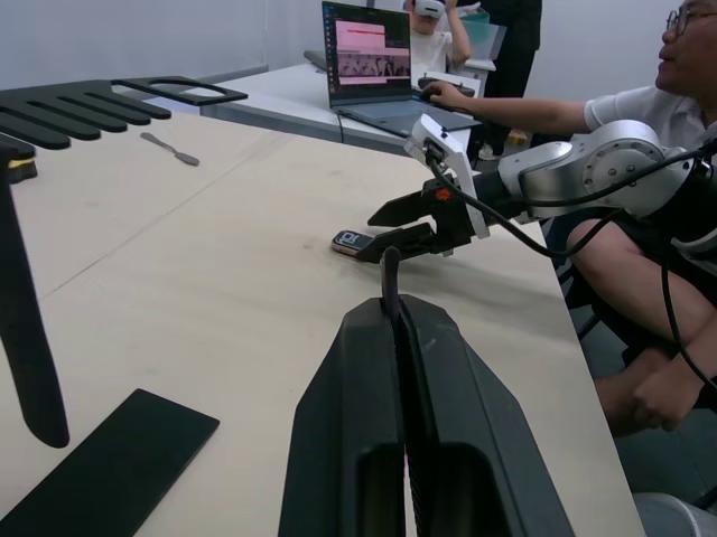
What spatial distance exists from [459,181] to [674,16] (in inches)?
29.20

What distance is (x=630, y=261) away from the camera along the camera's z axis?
0.855m

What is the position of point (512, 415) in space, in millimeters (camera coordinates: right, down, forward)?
(23, 22, 65)

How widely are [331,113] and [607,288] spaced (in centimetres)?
73.5

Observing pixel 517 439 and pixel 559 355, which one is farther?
pixel 559 355

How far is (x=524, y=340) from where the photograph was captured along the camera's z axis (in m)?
0.356

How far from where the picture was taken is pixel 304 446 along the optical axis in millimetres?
63

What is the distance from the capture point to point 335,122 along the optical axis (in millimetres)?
1011

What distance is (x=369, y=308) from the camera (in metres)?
0.089

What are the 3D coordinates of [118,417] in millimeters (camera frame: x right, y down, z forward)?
(-129, 83, 237)

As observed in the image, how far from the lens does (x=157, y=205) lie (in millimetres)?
458

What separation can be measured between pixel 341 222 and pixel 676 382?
0.725 meters

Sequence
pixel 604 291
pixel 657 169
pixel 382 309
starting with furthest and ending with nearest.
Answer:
pixel 604 291 → pixel 657 169 → pixel 382 309

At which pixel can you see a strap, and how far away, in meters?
[388,278], 0.098 meters

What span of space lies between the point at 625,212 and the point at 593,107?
71.3 centimetres

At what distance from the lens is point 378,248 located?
1.335 ft

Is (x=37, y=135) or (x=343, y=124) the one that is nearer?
(x=37, y=135)

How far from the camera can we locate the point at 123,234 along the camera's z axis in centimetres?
40.0
